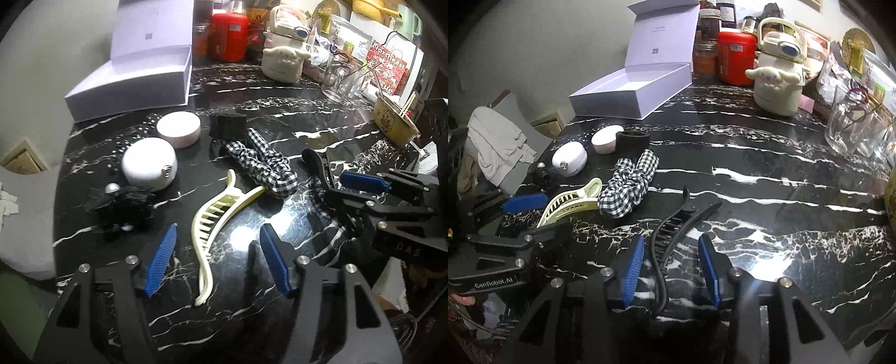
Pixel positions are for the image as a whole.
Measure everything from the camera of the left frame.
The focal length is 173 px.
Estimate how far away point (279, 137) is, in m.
0.214
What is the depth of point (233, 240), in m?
0.135
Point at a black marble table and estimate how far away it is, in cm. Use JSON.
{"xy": [280, 118], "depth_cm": 24.3}
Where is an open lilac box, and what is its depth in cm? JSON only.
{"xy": [134, 81], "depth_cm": 20.1}
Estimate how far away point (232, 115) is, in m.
0.172
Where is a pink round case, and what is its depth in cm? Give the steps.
Location: (179, 129)
Edges: (158, 135), (200, 124)
Size in the image = √((200 - 158)² + (135 - 124)²) = 43 px
Real size ≈ 4.8 cm
Depth = focal length × real size / size in the image = 173 × 4.8 / 43 = 19.3 cm
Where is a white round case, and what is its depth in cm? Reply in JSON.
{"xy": [149, 165], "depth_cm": 13.0}
